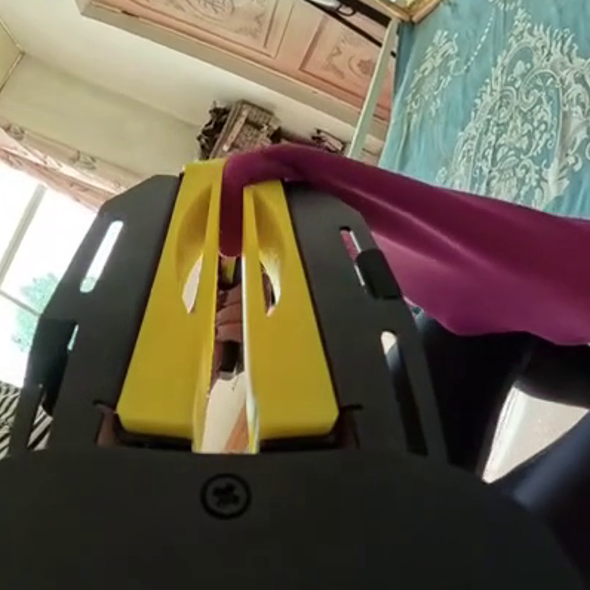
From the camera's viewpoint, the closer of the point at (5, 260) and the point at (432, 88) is the point at (432, 88).
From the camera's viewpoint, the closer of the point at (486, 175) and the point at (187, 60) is the point at (486, 175).
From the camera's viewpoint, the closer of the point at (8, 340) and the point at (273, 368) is the point at (273, 368).
